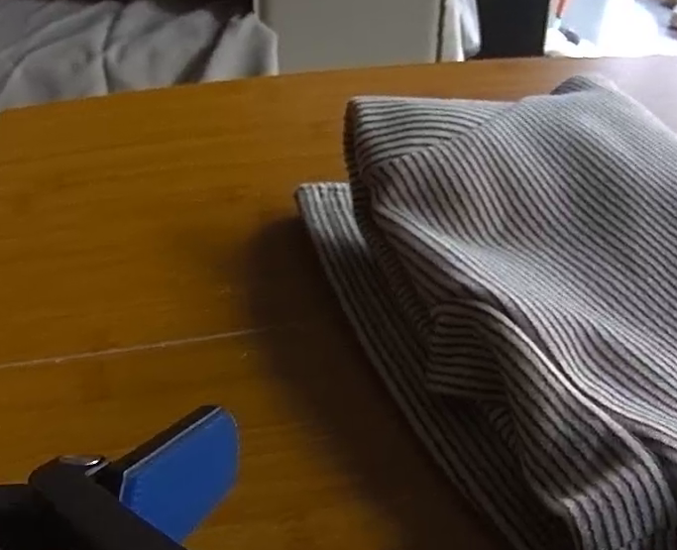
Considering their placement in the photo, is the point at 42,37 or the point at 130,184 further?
the point at 42,37

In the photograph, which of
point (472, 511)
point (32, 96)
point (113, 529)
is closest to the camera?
point (113, 529)

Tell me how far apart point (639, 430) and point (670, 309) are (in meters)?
0.08

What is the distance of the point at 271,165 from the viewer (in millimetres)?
403

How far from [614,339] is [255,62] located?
0.71 meters

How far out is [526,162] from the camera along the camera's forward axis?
0.29m

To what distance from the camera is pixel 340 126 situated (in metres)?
0.44

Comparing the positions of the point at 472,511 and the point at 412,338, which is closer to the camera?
the point at 472,511

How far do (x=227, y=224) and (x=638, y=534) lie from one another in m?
0.25

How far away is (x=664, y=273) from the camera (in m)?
0.25

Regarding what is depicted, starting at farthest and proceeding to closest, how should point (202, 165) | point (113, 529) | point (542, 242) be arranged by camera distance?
point (202, 165)
point (542, 242)
point (113, 529)

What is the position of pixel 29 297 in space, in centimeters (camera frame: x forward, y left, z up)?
(31.2, 13.9, -1.1)

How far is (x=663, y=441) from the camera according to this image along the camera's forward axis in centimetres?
17.7

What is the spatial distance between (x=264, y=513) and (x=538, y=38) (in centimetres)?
145.7

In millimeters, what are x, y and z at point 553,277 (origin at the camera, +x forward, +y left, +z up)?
(253, -75, -1)

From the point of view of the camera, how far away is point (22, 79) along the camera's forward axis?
830 mm

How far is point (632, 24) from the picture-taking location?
245.7 centimetres

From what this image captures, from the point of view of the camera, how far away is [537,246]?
26.4cm

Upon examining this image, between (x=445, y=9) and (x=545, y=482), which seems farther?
(x=445, y=9)

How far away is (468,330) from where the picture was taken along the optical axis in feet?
0.76

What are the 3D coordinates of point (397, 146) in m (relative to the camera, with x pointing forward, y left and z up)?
(0.286, -0.023, 0.050)

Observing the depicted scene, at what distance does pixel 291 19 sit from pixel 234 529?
2.435ft

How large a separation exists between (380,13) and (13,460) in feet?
2.46
